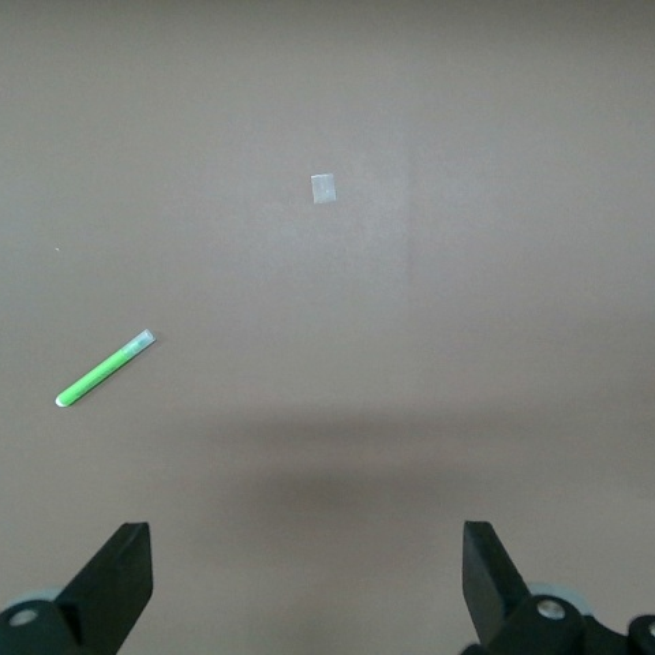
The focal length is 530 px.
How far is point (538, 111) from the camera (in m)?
0.559
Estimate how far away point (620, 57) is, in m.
0.552
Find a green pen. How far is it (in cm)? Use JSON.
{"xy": [105, 369], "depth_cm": 58.3}
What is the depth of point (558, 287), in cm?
57.2
